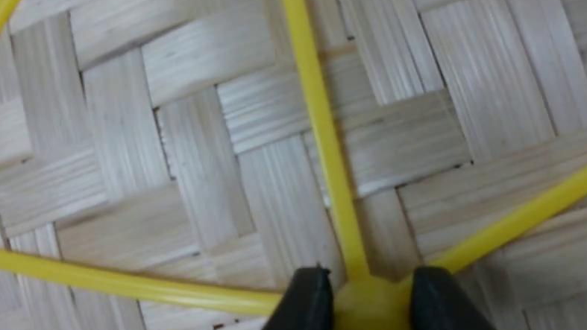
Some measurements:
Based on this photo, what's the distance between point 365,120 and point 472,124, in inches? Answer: Approx. 0.8 inches
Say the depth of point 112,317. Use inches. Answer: Approx. 5.7 inches
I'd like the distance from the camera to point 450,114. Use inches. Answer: Approx. 5.2 inches
